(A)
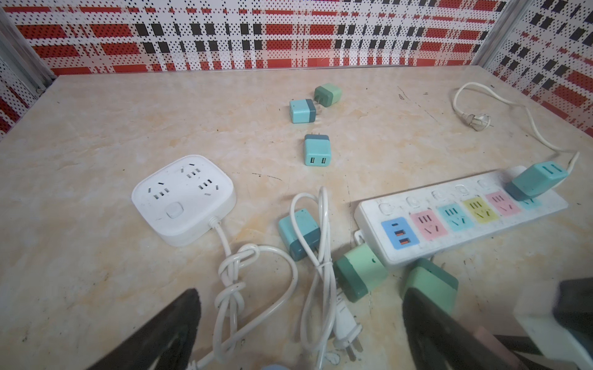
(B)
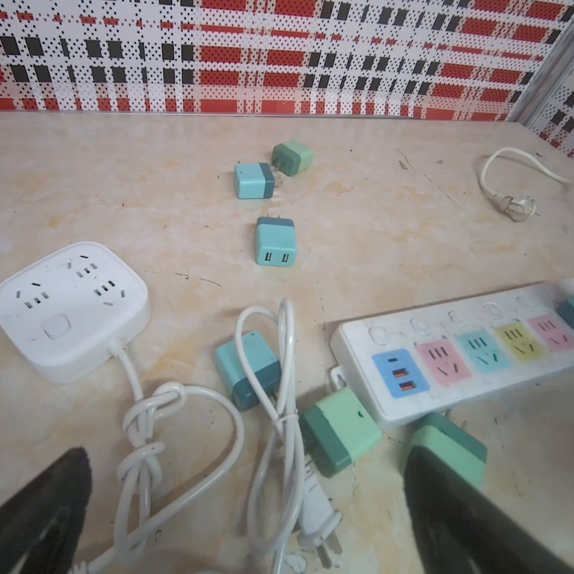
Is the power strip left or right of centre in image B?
right
